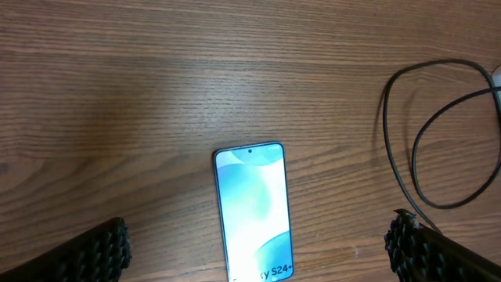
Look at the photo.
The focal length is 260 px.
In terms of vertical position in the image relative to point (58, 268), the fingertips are further up.
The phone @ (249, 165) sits 16.6 cm from the gripper's fingertips.
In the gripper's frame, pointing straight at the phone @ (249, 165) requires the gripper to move down.
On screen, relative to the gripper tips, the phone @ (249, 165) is higher.
